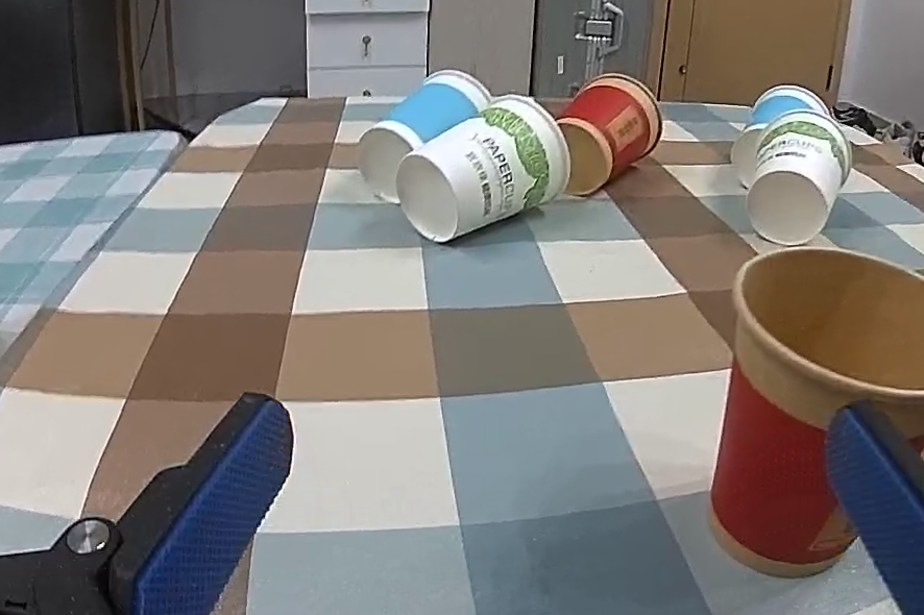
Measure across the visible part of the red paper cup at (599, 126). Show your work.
True size ~ 6.3 cm
Opposite edges: (576, 95), (628, 166)
Size in the image = sqrt((628 - 576)**2 + (166 - 95)**2) = 88 px
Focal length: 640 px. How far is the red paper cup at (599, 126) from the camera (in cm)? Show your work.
Distance from the camera = focal length * true size / size in the image = 640 * 6.3 / 88 = 45.8 cm
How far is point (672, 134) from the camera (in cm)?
60.0
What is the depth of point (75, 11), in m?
1.391
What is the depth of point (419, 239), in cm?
36.5
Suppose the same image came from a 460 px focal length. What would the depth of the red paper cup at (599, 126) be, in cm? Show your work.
Distance from the camera = focal length * true size / size in the image = 460 * 6.3 / 88 = 32.9 cm
